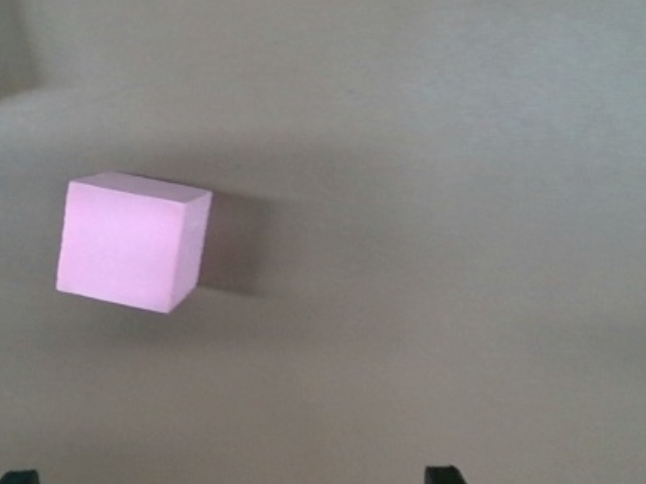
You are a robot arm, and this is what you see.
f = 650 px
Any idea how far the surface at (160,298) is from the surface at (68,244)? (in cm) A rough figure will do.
6 cm
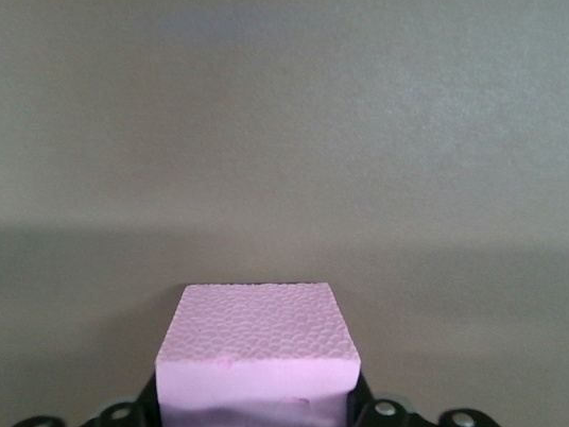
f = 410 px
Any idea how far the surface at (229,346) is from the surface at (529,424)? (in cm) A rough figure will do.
16 cm
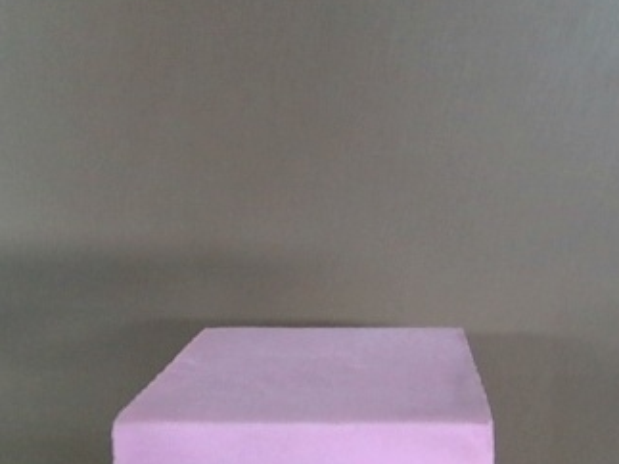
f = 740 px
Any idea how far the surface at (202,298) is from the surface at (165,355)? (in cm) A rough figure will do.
2 cm
